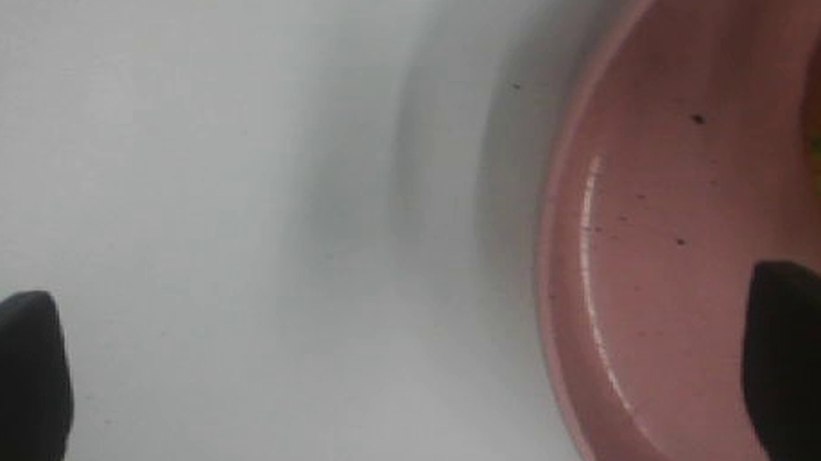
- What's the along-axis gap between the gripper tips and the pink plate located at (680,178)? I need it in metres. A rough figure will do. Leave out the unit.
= 0.10
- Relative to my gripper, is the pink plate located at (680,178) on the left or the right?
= right
